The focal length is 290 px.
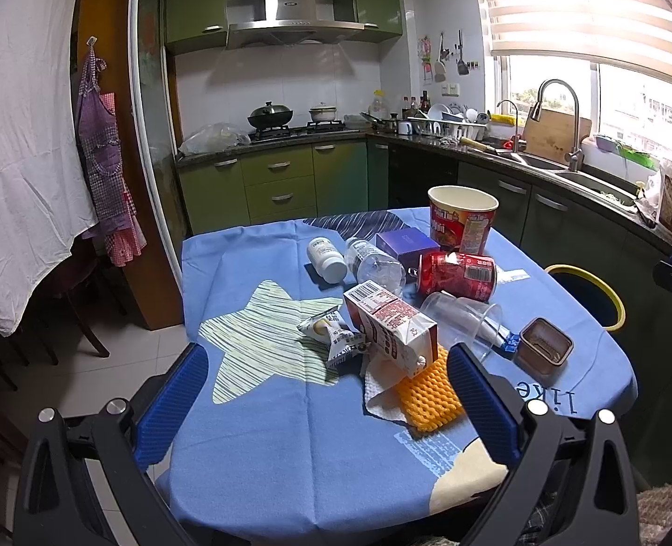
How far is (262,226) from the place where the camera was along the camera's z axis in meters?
0.613

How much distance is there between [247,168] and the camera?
1697 millimetres

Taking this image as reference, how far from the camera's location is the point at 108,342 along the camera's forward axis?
51.96 inches

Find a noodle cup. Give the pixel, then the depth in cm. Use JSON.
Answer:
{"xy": [462, 220], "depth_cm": 44.2}

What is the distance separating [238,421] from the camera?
258mm

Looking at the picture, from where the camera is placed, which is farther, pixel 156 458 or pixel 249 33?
pixel 249 33

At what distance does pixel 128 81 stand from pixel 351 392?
1.370 meters

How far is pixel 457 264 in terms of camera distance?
1.212 ft

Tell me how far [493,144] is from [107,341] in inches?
103.33

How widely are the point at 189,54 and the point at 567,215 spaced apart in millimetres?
2578

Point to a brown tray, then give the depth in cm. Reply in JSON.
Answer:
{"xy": [545, 346], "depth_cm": 29.9}

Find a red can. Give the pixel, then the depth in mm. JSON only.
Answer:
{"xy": [458, 275], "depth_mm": 370}

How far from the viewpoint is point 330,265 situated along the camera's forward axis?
1.440ft

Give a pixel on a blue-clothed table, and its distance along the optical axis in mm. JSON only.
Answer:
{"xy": [259, 452], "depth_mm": 230}

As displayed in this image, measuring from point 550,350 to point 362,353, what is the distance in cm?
25.4

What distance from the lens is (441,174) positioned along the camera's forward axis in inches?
51.42

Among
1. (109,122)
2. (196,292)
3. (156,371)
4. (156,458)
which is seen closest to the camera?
(156,458)

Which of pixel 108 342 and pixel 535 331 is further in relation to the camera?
pixel 108 342

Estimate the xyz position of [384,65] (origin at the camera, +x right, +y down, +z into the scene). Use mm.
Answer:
(454, -1851, 2065)

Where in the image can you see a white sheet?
[15, 147]

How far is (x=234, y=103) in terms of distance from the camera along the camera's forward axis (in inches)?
74.79

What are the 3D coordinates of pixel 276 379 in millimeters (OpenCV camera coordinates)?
(-67, 121, 307)

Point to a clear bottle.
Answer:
(373, 262)
